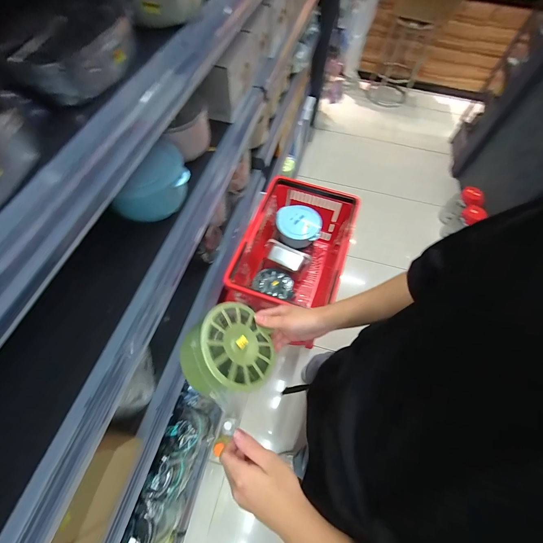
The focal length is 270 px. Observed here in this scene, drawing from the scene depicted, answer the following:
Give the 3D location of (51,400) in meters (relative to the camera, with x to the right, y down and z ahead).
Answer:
(-0.477, 0.281, 0.585)

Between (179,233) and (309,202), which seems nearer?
(179,233)

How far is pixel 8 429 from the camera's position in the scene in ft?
1.674

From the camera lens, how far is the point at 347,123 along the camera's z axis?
2277 millimetres

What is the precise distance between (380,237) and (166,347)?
181.6cm

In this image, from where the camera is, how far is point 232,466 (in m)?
0.357

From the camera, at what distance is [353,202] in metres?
0.962

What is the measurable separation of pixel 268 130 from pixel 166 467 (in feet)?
3.733

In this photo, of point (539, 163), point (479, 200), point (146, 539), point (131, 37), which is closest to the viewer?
point (131, 37)

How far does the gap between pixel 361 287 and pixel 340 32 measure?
165.9 cm

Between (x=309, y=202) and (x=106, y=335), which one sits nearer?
(x=106, y=335)

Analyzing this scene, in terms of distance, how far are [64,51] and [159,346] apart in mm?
603

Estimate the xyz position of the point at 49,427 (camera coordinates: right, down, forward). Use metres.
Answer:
(-0.460, 0.324, 0.559)

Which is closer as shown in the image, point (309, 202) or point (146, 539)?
point (146, 539)

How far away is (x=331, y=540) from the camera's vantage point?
309 millimetres

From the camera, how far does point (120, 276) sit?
2.406ft

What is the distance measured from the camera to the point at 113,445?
54.5cm

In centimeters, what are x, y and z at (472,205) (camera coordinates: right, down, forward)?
(119.0, -39.0, 159.5)

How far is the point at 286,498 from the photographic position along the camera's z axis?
0.332 metres

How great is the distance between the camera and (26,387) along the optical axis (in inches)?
22.11

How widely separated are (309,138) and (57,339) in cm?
197.8

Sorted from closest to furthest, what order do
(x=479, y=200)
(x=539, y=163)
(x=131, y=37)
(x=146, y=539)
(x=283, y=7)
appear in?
(x=131, y=37) < (x=146, y=539) < (x=283, y=7) < (x=539, y=163) < (x=479, y=200)

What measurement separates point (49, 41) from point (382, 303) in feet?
1.787
